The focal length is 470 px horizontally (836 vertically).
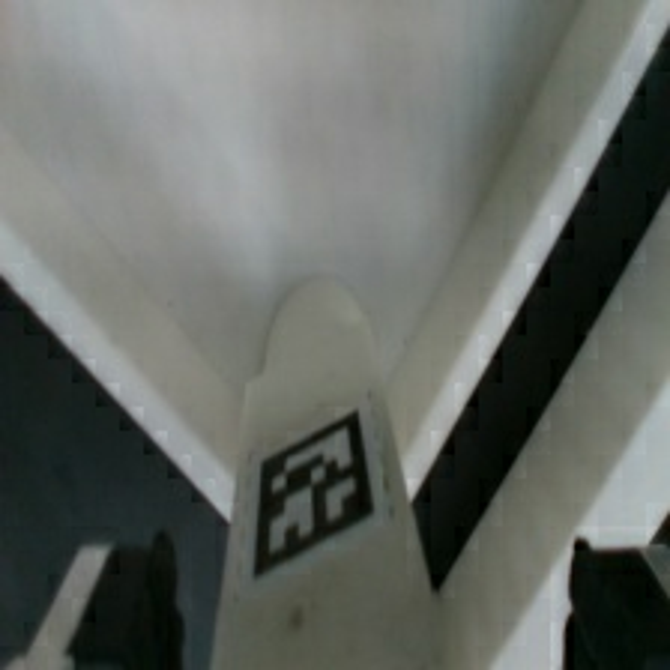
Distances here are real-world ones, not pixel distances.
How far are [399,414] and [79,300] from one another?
83 millimetres

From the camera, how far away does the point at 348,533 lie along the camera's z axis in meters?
0.073

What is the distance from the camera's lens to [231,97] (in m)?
0.124

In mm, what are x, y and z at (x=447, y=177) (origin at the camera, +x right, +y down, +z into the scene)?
(31, -24, 135)

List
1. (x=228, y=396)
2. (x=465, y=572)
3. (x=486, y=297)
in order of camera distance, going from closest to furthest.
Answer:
(x=486, y=297) < (x=228, y=396) < (x=465, y=572)

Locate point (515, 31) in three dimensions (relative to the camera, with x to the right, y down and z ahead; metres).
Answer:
(0.048, -0.046, 0.129)

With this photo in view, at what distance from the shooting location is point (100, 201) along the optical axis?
126 millimetres

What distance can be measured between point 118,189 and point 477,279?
0.314 feet

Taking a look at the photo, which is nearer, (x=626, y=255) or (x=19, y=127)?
(x=19, y=127)

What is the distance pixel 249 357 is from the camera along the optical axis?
0.457 ft

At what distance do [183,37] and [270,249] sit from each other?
38mm

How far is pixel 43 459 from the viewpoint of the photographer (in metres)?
0.142

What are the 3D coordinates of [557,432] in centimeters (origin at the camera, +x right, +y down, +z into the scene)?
(6.9, 1.8, 15.0)

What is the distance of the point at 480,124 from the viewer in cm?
13.3

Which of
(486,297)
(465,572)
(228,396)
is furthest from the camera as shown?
(465,572)

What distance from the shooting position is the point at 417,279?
0.459 feet

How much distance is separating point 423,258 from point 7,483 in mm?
130

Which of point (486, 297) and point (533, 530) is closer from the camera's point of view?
point (486, 297)

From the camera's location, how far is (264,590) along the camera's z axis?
73 millimetres

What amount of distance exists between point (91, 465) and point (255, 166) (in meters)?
0.073

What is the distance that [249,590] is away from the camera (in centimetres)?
7.4

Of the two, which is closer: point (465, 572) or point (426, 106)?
point (426, 106)

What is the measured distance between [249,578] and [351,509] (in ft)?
0.057
